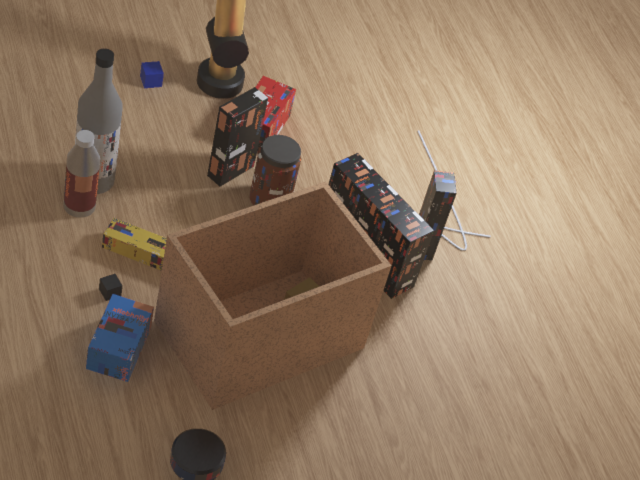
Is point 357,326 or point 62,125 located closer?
point 357,326

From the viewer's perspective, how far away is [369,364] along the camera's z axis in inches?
98.02

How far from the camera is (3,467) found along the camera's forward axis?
2233 mm

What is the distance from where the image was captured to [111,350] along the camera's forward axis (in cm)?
233.9

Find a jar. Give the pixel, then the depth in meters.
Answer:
[275, 169], 2.590 meters

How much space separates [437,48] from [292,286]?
75.9 centimetres

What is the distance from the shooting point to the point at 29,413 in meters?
2.31

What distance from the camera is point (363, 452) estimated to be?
93.26 inches

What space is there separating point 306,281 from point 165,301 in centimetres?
25.5

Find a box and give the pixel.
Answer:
(438, 206)

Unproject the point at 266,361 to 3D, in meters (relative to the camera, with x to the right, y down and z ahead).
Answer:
(-0.086, 0.195, 2.352)

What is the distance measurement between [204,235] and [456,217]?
0.60m

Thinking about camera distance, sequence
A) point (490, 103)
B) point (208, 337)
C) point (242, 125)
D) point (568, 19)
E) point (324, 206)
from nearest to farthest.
point (208, 337)
point (324, 206)
point (242, 125)
point (490, 103)
point (568, 19)

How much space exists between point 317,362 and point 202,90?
67.5 centimetres

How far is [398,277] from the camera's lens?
2550 mm

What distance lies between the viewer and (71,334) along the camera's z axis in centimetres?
242.0

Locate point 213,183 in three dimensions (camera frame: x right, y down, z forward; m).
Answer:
(-0.196, -0.104, 2.703)

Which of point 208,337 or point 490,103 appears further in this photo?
point 490,103

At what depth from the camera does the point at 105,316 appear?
2.38 metres
